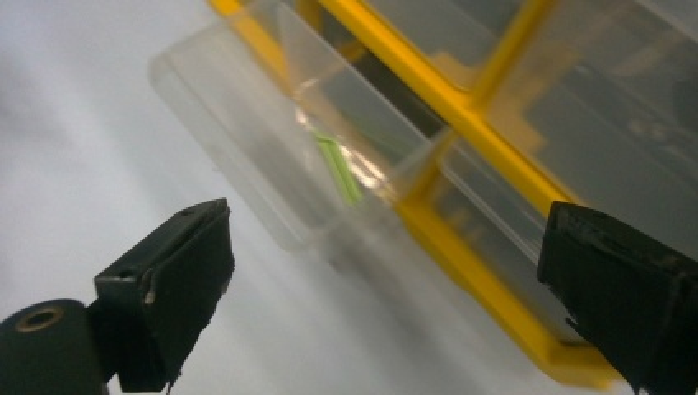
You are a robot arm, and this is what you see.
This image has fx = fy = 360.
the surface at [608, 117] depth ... 109 mm
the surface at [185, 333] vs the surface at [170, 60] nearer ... the surface at [185, 333]
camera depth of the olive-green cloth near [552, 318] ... no olive-green cloth in this image
